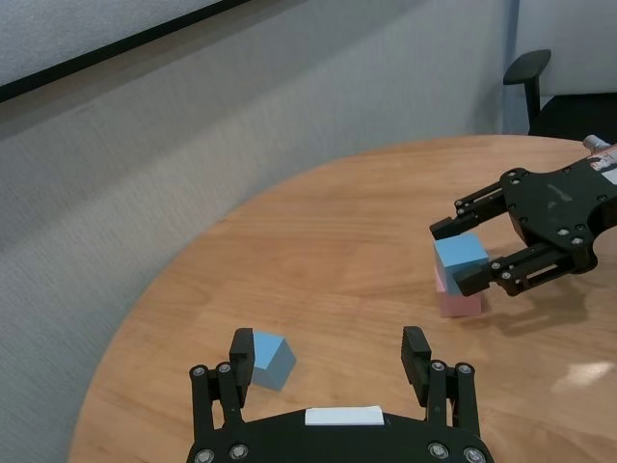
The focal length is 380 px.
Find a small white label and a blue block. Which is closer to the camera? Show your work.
Small white label: pixel (343, 415), depth ≈ 11.4 cm
Blue block: pixel (275, 361), depth ≈ 28.4 cm
Compare the depths: 11.4 < 28.4
Closer: small white label
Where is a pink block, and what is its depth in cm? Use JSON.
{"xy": [455, 306], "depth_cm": 28.6}
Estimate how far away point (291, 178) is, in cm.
58.2
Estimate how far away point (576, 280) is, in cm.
28.6
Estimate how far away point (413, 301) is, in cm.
32.0
